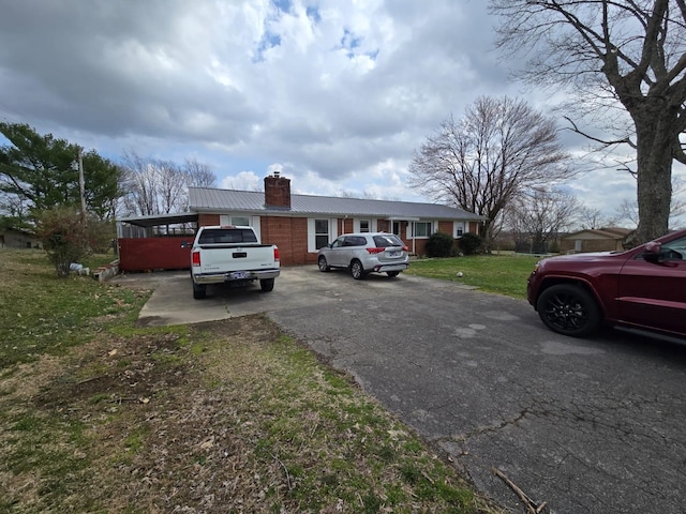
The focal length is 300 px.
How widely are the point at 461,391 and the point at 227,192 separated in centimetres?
1672

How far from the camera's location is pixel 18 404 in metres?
2.71

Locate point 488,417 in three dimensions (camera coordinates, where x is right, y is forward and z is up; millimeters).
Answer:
(1223, 2527, -1350)

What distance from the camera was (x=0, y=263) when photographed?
33.7ft

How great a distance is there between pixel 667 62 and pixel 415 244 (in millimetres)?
13537

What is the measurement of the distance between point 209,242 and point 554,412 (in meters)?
8.12

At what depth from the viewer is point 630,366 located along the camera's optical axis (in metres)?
3.45

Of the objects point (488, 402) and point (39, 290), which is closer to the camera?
point (488, 402)

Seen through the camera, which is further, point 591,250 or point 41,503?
point 591,250

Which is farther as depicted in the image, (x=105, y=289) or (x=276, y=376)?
(x=105, y=289)

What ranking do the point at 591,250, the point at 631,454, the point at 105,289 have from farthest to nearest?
the point at 591,250 > the point at 105,289 > the point at 631,454

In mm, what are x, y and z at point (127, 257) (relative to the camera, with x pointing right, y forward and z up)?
(-9239, 12836, -23)

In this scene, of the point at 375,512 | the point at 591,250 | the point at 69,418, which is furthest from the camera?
the point at 591,250

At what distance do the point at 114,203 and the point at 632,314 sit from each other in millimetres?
32823

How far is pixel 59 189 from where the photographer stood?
70.1 feet

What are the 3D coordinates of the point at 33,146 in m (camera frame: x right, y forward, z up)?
(-21.46, 20.83, 7.70)

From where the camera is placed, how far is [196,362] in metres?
3.65

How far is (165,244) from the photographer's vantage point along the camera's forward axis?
525 inches

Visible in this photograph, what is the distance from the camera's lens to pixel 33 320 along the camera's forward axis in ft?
16.6

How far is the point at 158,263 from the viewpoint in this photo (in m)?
13.3

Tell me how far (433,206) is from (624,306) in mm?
22577

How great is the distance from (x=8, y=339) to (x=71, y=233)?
237 inches

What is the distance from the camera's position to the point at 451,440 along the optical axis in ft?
7.33
